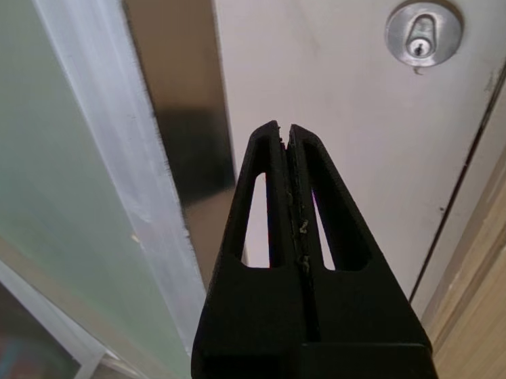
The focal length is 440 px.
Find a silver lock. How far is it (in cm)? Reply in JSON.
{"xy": [424, 24], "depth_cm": 28.7}
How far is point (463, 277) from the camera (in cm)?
22.9
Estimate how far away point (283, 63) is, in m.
0.360
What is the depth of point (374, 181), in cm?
40.2
